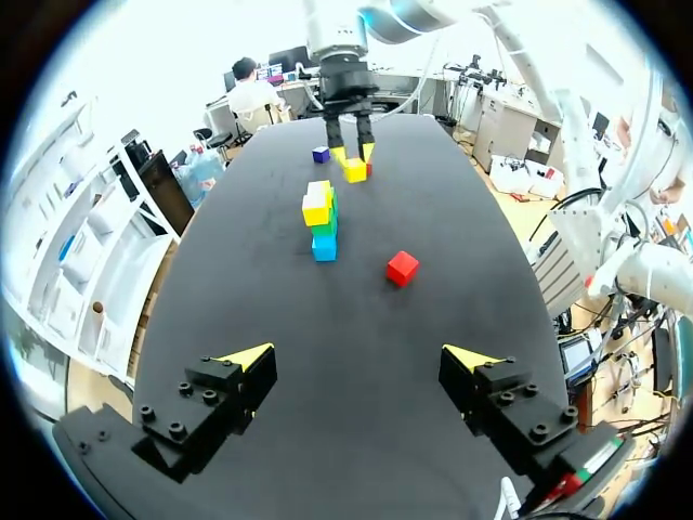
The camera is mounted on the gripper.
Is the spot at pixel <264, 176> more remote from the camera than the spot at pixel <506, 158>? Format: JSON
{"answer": false}
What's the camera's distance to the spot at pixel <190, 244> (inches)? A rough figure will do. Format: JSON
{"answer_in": 15}
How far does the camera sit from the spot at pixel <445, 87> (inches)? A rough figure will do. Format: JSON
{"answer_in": 80}
